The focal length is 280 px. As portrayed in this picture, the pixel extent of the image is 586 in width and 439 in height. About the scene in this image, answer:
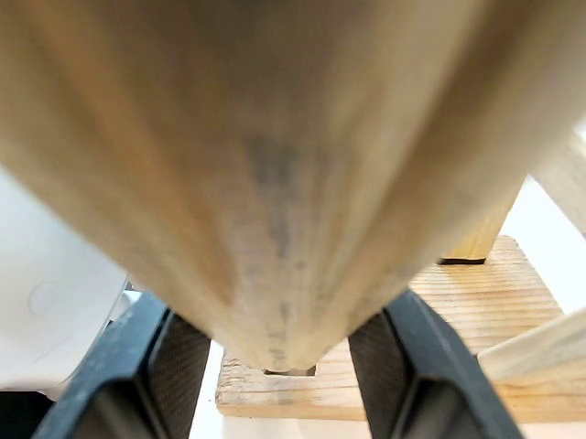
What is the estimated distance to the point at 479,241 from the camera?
0.726 ft

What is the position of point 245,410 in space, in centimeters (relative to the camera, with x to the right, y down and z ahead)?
(-2.7, 11.6, 18.5)

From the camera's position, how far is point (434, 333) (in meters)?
0.061

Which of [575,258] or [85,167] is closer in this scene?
[85,167]

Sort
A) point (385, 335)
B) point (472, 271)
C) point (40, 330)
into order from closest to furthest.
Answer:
point (385, 335) → point (40, 330) → point (472, 271)

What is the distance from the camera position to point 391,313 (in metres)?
0.065

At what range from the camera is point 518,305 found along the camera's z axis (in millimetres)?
207

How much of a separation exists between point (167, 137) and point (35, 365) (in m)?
0.222

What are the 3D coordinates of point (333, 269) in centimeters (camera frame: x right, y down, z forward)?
(0.9, 0.7, 5.4)

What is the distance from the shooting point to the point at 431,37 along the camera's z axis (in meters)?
0.028

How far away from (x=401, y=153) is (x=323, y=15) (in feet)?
0.061

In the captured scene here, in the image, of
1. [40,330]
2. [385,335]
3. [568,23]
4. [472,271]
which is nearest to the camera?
[568,23]

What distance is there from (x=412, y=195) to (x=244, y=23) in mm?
31

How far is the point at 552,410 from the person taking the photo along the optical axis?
162 mm

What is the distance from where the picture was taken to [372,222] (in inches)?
1.77

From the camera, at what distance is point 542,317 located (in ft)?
0.657

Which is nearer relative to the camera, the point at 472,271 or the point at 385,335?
the point at 385,335

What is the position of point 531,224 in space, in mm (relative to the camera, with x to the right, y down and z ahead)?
(237, -11, 270)

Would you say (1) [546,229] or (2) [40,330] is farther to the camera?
(1) [546,229]

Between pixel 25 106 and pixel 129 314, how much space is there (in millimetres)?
49

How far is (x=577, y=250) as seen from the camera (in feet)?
0.796

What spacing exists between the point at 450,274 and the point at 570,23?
23.2 centimetres

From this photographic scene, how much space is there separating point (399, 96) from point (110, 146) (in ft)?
0.117
